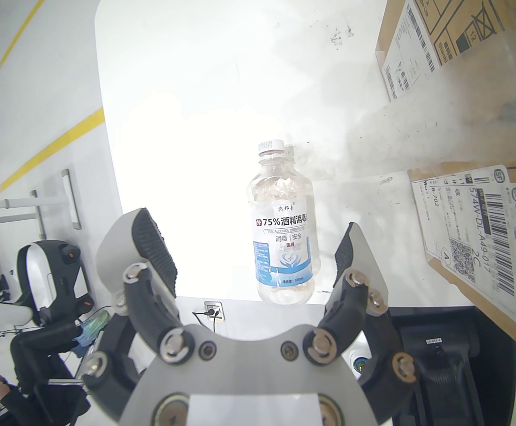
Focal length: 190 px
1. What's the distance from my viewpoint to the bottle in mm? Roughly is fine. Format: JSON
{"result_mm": 191}
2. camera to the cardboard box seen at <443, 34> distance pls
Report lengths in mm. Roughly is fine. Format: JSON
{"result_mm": 90}
